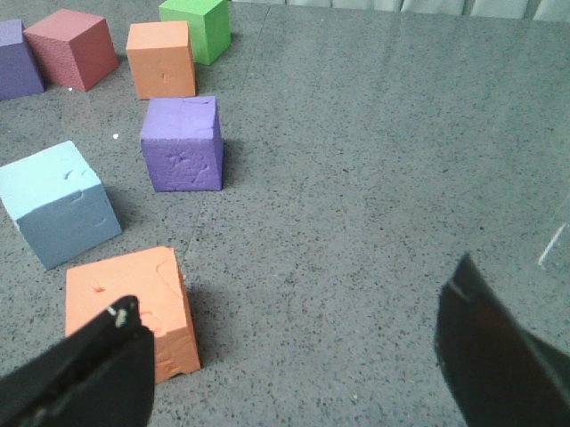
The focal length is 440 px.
which is deeper the point at [406, 108] or the point at [30, 375]
Answer: The point at [406, 108].
Is it the case that the point at [14, 112] is closer to the camera than the point at [415, 297]? Answer yes or no.
Answer: No.
Say the depth of the point at [330, 126]. A rough figure will do.
Answer: 459mm.
